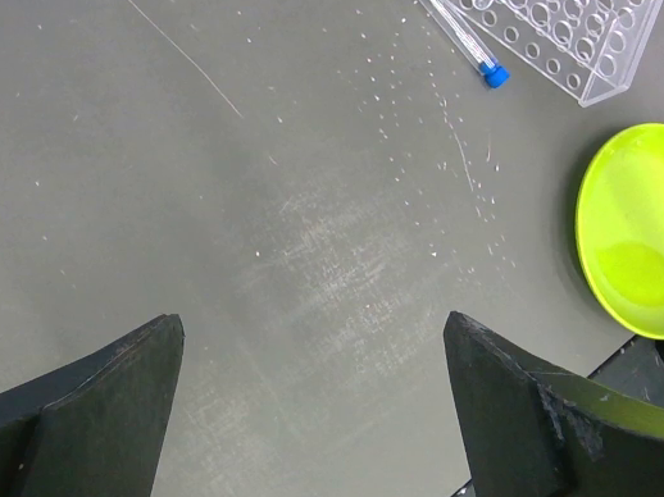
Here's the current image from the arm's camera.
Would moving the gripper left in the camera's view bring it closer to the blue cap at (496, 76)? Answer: No.
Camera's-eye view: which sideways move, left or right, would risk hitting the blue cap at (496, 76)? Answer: Right.
